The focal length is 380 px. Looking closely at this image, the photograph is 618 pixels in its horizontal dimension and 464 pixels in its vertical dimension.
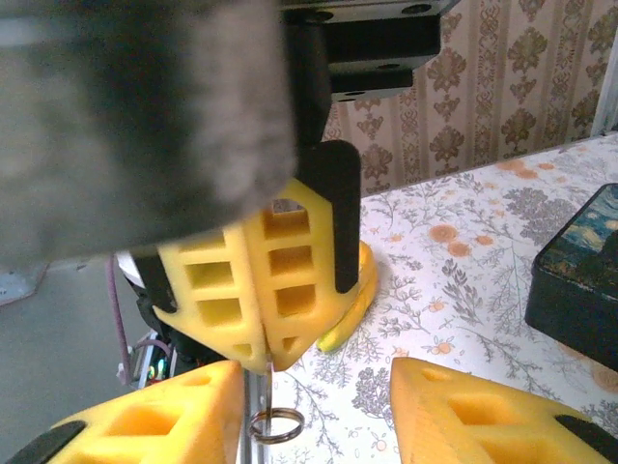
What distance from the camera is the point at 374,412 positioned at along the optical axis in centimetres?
36.2

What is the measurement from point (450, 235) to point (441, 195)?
0.340ft

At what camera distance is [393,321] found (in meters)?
0.442

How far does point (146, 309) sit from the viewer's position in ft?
1.254

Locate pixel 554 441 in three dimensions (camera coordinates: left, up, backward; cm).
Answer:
(-3.7, -3.2, -5.6)

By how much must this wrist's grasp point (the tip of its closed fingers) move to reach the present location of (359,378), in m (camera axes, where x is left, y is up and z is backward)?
(-0.049, -0.118, -0.300)

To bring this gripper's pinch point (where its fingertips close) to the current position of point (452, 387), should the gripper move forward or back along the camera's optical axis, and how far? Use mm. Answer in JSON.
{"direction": "back", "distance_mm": 21}

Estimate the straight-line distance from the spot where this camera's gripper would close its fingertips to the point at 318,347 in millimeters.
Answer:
336

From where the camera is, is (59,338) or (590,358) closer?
(590,358)

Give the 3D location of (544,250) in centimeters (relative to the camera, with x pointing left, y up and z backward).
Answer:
(-22.7, -1.9, -36.5)

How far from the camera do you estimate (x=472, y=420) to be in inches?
2.90

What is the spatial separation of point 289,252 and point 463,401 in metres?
0.050

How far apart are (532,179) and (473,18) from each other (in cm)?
27.5

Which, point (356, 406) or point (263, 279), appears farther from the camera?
point (356, 406)

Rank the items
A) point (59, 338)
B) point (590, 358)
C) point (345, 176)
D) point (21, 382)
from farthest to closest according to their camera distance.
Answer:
point (59, 338) > point (21, 382) > point (590, 358) > point (345, 176)

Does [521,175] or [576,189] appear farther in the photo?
[521,175]

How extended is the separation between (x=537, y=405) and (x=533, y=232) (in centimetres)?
51.6

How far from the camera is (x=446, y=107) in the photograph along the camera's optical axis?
679 millimetres

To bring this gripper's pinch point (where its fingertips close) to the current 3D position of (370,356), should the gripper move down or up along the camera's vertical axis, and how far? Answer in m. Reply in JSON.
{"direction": "down", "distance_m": 0.100}

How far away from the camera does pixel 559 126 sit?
2.401 feet

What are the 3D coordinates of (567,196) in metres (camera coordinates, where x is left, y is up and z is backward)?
(-0.379, 0.052, -0.553)

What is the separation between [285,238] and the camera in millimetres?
88

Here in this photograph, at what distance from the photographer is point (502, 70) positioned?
2.145 ft

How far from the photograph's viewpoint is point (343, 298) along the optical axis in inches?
3.91

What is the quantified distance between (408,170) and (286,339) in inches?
26.81

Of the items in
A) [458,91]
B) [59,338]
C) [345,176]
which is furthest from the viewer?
[458,91]

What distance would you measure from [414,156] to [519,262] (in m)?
0.318
